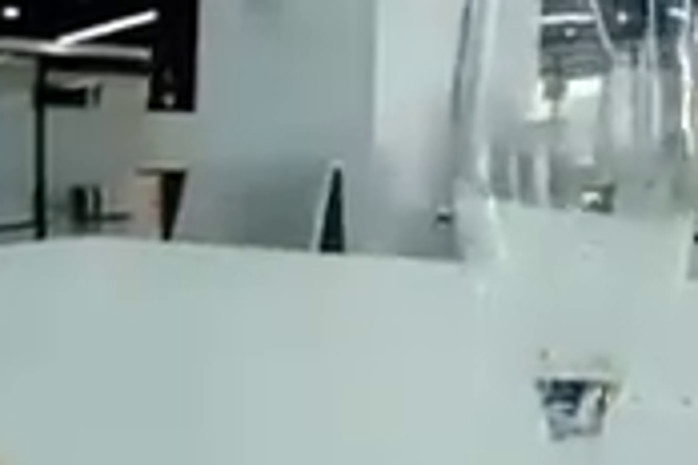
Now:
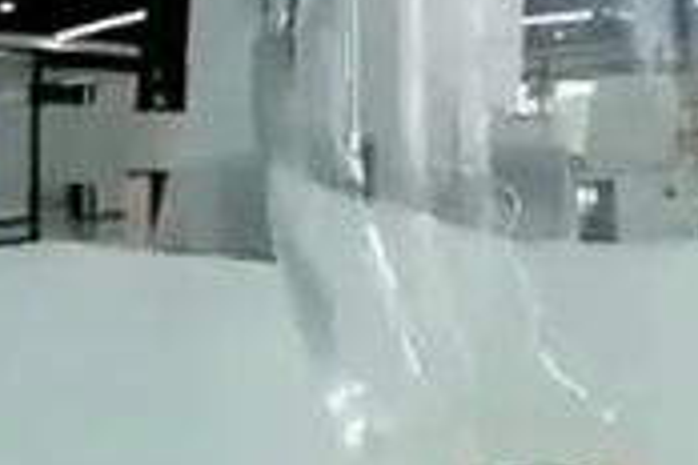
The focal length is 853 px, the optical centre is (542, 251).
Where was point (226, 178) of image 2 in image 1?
[243, 176]
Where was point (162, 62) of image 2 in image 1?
[171, 63]
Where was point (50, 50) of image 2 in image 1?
[54, 53]
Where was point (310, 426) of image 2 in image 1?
[361, 375]
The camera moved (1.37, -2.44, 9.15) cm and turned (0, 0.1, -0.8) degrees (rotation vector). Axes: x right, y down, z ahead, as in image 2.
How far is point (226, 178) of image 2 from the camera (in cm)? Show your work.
Same point in image 1: (243, 176)
Lens distortion: too large to triangulate
Depth ≈ 216.8 cm
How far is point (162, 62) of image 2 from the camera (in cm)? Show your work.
Same point in image 1: (171, 63)
Lens distortion: too large to triangulate
Depth ≈ 390.6 cm
